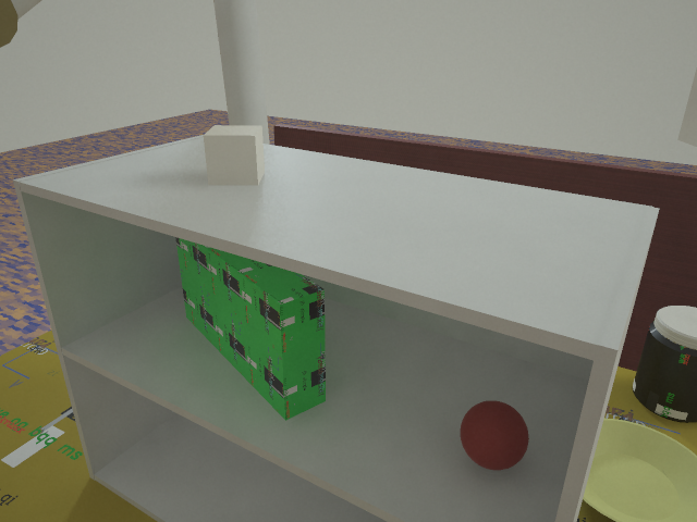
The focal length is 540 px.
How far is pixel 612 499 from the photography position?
1.697 feet

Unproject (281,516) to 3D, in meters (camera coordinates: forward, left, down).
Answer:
(0.493, 0.061, 0.232)

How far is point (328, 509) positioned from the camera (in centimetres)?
50.0

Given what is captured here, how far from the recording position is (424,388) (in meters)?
0.425

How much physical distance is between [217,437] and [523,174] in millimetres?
673

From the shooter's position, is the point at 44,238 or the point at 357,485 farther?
the point at 44,238

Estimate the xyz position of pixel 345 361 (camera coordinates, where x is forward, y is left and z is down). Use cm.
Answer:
(45.7, 0.2, 8.5)

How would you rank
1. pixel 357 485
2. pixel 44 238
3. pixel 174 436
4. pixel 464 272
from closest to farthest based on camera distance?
1. pixel 464 272
2. pixel 357 485
3. pixel 44 238
4. pixel 174 436

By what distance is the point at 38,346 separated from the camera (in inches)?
29.49

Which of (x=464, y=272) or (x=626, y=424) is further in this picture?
(x=626, y=424)

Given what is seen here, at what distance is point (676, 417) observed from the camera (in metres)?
0.614

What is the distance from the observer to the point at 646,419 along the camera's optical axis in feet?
2.053

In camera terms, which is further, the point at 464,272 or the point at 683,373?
the point at 683,373

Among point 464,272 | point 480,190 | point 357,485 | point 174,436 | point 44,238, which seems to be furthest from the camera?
point 174,436

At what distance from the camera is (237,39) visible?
664mm

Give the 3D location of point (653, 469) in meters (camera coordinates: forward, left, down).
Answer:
(0.552, -0.311, 0.212)

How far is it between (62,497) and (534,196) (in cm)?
50.7

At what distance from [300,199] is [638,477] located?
0.446m

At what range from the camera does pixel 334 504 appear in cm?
50.6

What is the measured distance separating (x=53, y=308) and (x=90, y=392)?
0.098 m

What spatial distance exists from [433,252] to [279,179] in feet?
0.556

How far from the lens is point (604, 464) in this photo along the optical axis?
557mm

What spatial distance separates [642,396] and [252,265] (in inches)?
19.92
